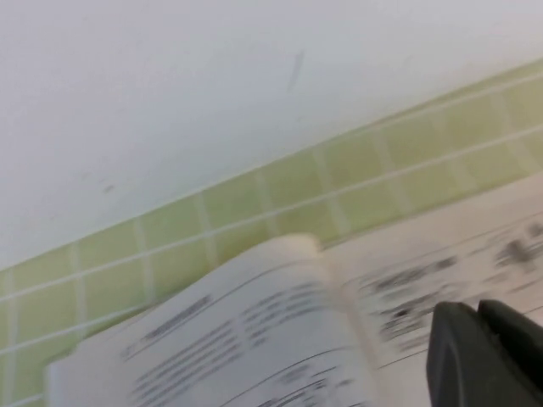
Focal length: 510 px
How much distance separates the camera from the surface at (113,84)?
Approx. 28.7 centimeters.
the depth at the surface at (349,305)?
Approx. 32.8 centimeters.
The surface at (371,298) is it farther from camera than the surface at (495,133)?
No.
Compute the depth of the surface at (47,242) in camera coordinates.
Approx. 37.7 centimeters.
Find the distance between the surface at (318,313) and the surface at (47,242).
Approx. 20.6 centimeters.
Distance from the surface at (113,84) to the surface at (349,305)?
Approx. 19.5 centimeters.
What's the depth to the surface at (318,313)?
Approx. 31.1 centimeters.
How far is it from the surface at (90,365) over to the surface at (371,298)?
Approx. 18.8 centimeters.
